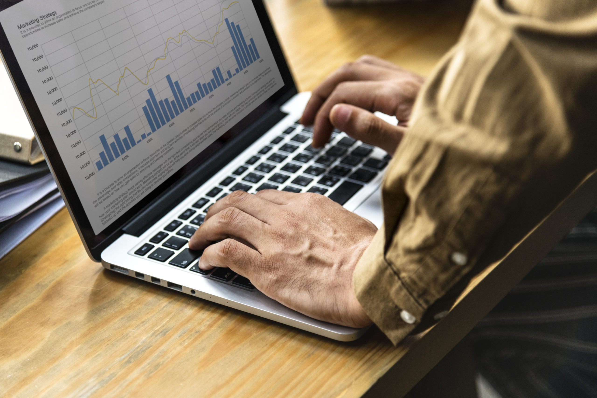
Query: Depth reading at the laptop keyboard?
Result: Roughly 629 mm
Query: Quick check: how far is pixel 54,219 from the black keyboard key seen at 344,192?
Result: Roughly 261 mm
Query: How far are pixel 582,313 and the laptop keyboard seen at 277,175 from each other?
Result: Roughly 321 mm
